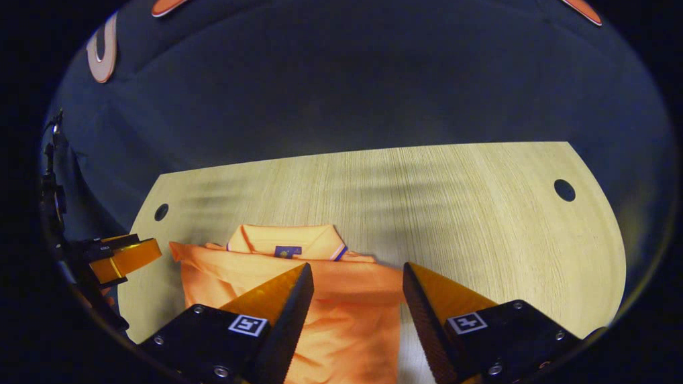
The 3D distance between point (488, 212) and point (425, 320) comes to 9.5 inches.
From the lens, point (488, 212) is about 10.0 inches away.
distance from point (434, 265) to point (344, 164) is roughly 9.4 inches
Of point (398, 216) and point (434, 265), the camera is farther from point (398, 216).
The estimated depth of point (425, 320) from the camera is 3.2 inches.
